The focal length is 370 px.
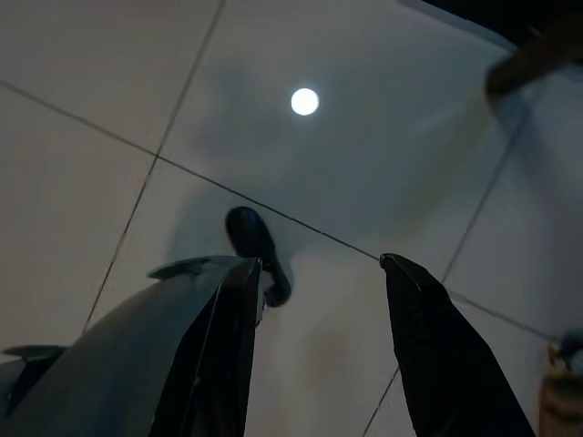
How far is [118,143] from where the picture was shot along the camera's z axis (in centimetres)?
68.2

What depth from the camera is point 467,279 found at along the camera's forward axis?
0.64 meters

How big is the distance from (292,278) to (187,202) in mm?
236

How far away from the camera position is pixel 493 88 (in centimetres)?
61.7

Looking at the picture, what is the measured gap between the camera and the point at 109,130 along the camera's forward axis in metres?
0.68

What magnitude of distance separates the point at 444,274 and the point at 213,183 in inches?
17.28

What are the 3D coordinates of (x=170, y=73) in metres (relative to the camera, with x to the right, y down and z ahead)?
(-0.218, -0.252, 0.665)

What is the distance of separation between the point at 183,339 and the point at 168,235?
0.64 m

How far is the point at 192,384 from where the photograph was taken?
65 mm

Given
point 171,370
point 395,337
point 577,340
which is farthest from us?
point 577,340

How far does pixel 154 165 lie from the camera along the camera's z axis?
67.6cm

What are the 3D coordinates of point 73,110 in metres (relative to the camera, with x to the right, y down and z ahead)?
(-0.413, -0.193, 0.695)

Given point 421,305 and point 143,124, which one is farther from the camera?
point 143,124

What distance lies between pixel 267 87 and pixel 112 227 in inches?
15.15

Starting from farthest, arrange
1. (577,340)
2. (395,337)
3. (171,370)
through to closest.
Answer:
(577,340) → (395,337) → (171,370)

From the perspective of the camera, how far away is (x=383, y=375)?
647mm

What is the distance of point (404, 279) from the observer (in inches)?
3.67

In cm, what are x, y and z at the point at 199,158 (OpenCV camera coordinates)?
(-16.5, -9.7, 66.6)

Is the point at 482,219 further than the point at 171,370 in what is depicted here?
Yes

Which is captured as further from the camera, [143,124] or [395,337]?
[143,124]

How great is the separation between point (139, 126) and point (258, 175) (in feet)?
0.78

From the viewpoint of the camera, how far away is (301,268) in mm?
654
